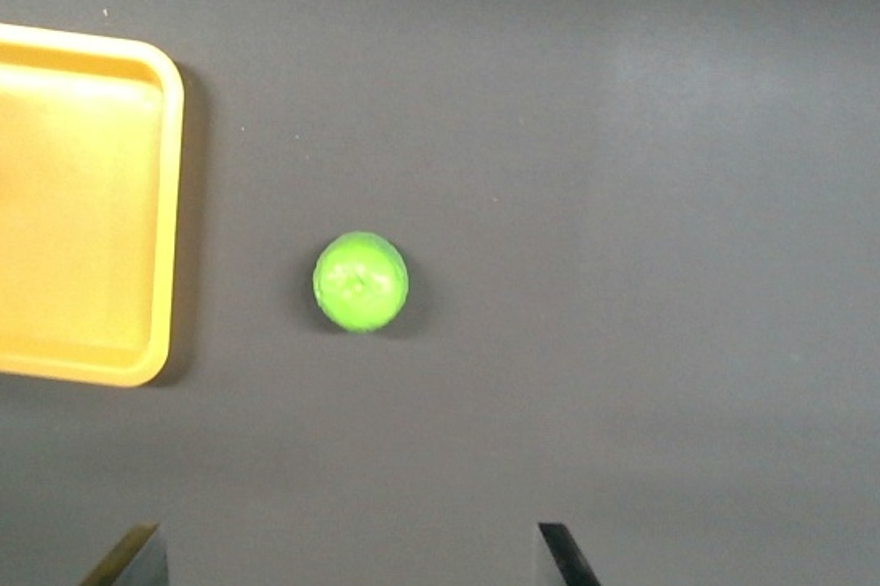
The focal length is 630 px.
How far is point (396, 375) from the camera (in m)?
0.534
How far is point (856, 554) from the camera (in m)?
0.566
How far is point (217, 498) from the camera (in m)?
0.557
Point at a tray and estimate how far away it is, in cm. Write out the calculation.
Location: (21, 146)
Edges: (1, 370), (22, 28)
Apparent span = √((22 - 1)² + (370 - 28)²) = 343 px
Actual span ≈ 26.7 cm
Depth = focal length × actual span / apparent span = 630 × 26.7 / 343 = 49.0 cm
